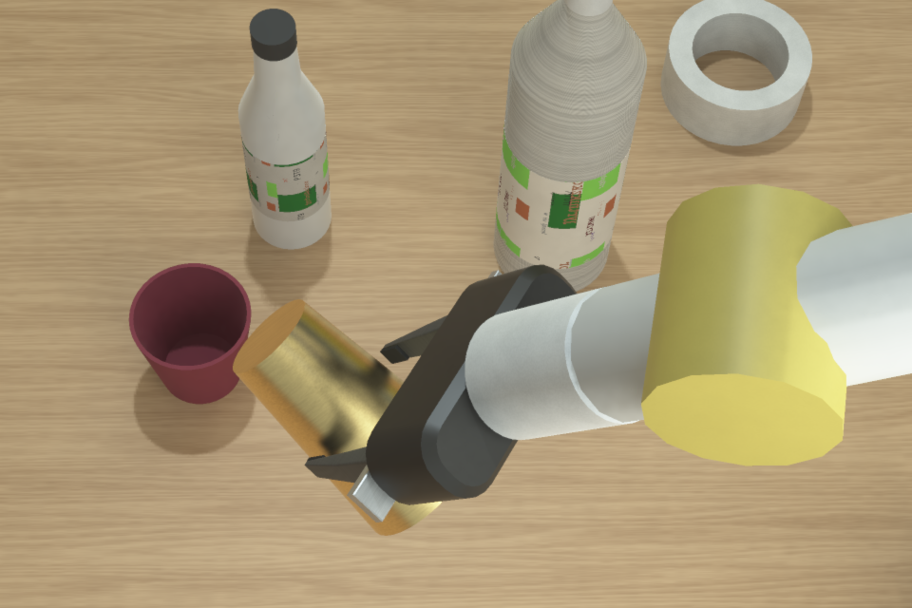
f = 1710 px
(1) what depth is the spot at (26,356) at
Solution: Approximately 124.6 centimetres.
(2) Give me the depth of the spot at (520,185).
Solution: Approximately 117.6 centimetres.
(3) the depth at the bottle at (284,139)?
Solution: Approximately 117.2 centimetres.
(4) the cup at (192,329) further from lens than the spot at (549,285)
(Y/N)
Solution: Y.
